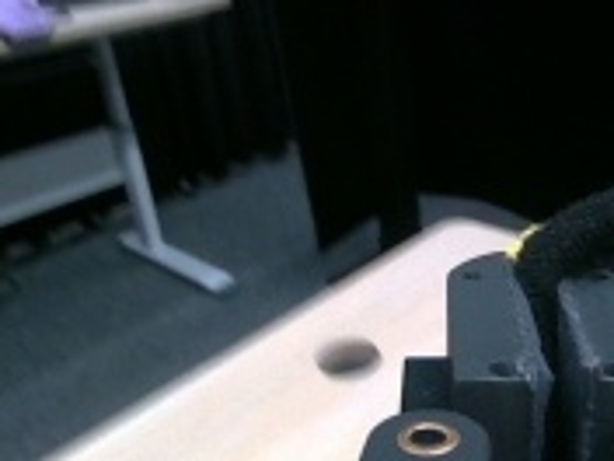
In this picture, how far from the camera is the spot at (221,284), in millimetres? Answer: about 2151 mm
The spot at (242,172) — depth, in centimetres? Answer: about 304.7 cm
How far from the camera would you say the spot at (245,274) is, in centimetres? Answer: about 228.3 cm
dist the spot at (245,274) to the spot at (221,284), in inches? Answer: about 5.7 in
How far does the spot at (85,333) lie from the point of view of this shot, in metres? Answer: about 2.104 m
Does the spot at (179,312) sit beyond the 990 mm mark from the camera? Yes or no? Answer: yes
